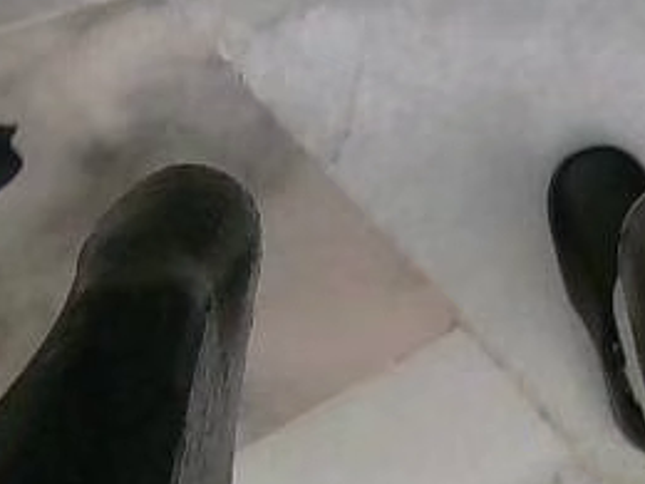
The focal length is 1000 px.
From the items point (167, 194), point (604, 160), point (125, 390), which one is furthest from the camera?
point (604, 160)

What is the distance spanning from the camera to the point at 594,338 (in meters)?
0.58

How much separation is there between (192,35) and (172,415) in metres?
0.56

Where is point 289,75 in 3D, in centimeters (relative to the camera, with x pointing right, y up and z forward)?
(-1.9, 9.9, 59.4)

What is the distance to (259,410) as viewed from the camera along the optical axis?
62.5cm

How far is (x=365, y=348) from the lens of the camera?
61.0 centimetres

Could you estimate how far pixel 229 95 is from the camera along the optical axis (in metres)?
0.60

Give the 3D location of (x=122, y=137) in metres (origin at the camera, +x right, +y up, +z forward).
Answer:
(-0.122, 0.064, 0.615)

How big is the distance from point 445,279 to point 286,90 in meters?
0.15

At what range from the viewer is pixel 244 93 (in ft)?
1.97

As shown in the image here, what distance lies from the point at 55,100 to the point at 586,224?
0.33m

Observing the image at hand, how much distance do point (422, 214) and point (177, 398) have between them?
534mm

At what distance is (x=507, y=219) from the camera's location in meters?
0.59

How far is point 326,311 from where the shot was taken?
24.01 inches

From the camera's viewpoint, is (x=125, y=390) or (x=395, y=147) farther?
(x=395, y=147)

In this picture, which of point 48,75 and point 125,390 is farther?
point 48,75

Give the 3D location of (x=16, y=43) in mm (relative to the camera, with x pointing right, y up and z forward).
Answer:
(-189, 123, 619)

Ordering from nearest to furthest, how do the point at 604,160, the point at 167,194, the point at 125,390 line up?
the point at 125,390, the point at 167,194, the point at 604,160

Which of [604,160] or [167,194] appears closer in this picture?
[167,194]

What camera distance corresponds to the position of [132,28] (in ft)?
1.99

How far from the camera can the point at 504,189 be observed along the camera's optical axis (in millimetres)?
585

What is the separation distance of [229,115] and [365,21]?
0.327 ft

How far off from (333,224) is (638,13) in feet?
0.71
